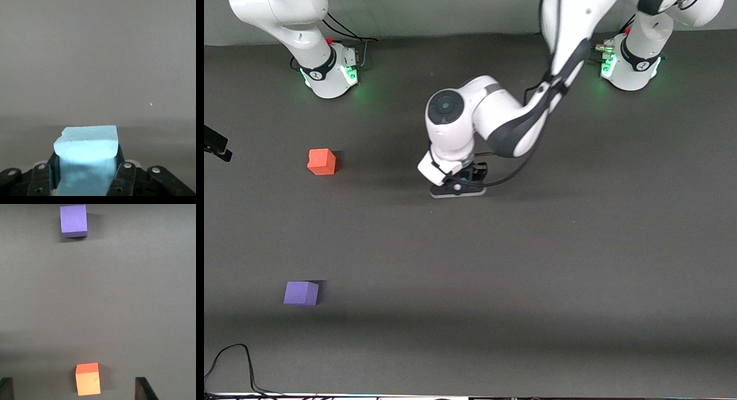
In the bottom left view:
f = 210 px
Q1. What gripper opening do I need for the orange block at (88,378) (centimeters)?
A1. 6.5 cm

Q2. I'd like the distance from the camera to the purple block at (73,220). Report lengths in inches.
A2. 19.2 in

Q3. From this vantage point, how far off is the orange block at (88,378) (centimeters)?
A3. 54.4 cm

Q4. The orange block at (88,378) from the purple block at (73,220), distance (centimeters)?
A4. 39.7 cm

